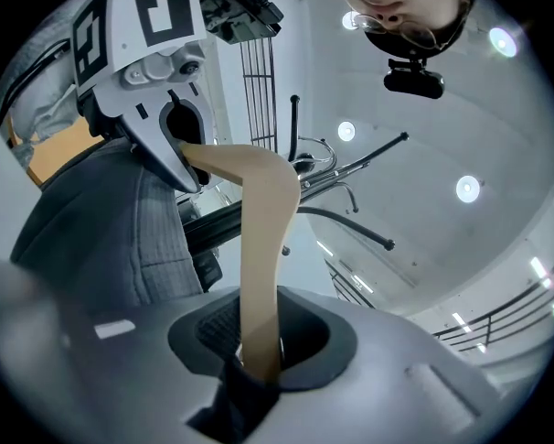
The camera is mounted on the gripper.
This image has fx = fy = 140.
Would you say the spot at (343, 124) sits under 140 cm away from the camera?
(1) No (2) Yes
(1) No
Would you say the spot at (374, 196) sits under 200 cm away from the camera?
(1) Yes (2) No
(2) No
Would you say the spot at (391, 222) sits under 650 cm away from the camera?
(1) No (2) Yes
(2) Yes
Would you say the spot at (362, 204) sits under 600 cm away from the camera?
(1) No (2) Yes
(2) Yes
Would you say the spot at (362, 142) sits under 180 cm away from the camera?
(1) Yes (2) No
(2) No
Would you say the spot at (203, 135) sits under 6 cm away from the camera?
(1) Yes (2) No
(2) No
